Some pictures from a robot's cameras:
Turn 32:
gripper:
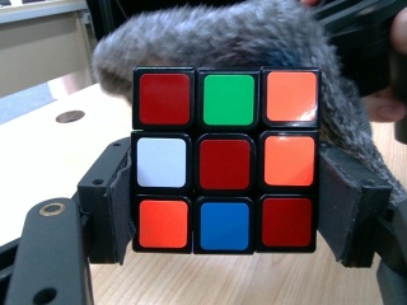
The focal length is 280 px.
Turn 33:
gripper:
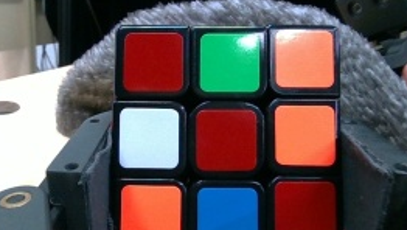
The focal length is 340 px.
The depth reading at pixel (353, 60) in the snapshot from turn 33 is 13.4 centimeters.
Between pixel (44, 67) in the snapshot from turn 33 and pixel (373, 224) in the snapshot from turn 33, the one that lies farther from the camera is pixel (44, 67) in the snapshot from turn 33.
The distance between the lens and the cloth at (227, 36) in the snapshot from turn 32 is 12.1 centimeters.
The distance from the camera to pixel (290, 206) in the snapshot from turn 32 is 9.1 centimeters.
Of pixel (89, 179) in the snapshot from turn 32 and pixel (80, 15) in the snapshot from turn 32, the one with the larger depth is pixel (80, 15) in the snapshot from turn 32.
